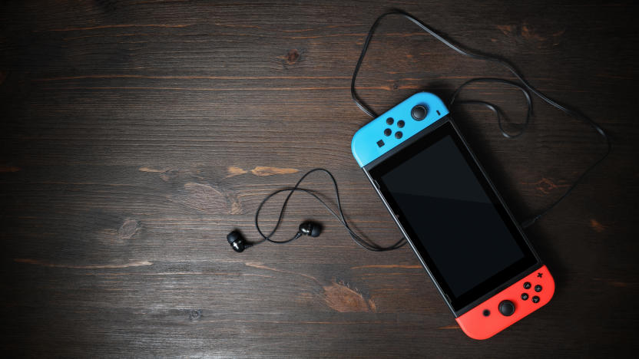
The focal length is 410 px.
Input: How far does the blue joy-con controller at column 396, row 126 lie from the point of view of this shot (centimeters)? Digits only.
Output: 40.3
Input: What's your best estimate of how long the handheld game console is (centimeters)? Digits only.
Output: 23.9
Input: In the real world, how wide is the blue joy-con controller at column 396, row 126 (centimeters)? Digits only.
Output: 3.4
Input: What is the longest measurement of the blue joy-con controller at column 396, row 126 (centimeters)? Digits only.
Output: 10.1
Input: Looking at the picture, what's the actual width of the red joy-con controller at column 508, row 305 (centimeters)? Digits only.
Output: 3.3
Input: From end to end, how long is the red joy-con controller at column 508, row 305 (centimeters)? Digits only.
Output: 10.1
